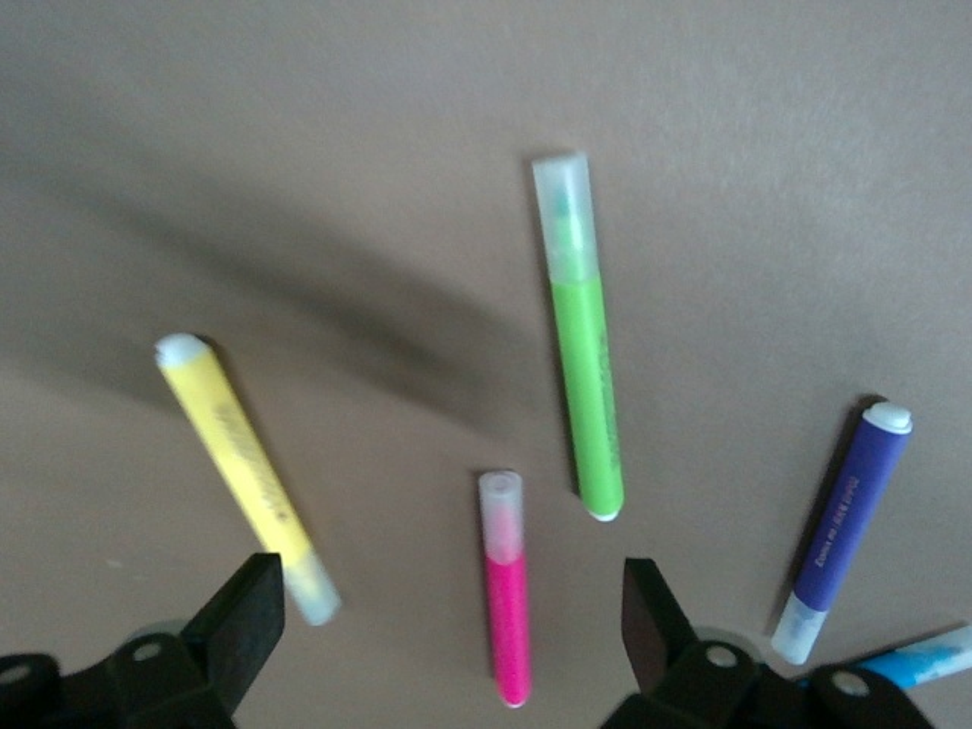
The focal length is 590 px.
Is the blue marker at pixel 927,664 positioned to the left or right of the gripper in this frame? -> right
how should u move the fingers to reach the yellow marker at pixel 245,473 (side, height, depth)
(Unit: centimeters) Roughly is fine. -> 8 centimetres left, 2 centimetres up, 4 centimetres forward
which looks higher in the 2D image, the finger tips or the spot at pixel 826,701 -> the finger tips
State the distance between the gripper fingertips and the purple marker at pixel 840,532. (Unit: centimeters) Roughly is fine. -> 16 centimetres
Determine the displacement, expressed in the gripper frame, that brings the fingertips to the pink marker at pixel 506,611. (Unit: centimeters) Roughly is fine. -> 2 centimetres right, 4 centimetres down, 8 centimetres forward
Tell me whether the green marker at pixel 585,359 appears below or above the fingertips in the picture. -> above
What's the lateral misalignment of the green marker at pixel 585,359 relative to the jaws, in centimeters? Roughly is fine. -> 4 centimetres right
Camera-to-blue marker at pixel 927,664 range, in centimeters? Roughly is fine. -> 27 centimetres
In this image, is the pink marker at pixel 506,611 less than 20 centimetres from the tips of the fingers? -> yes
